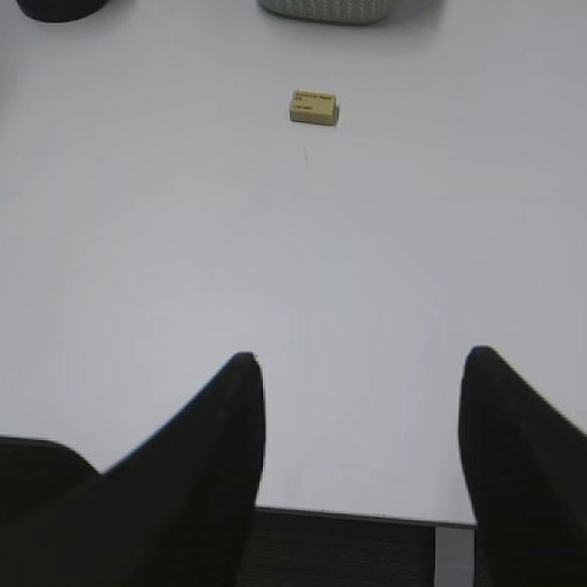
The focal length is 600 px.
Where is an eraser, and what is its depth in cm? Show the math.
Pixel: (311, 107)
Edges: (290, 105), (336, 110)
Apparent size = √((336 − 290)² + (110 − 105)²) = 46 px
True size ≈ 3.4 cm
Distance from the camera = focal length × true size ÷ apparent size = 600 × 3.4 ÷ 46 = 44.3 cm
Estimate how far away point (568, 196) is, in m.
0.41
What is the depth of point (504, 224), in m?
0.40
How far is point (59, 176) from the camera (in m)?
0.41
